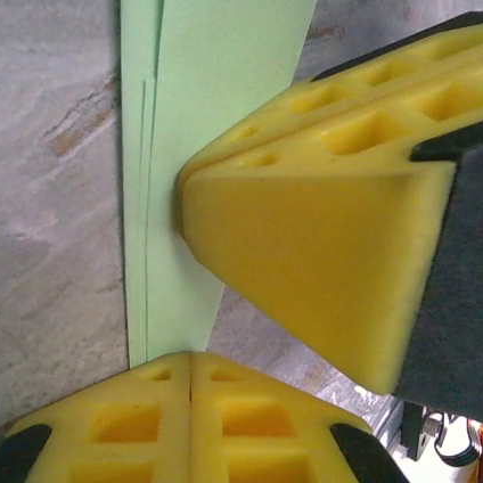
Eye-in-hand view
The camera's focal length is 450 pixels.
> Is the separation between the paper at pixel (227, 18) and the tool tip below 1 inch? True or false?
false
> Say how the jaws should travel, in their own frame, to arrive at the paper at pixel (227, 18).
6 mm to the right / 68 mm up / 13 mm forward
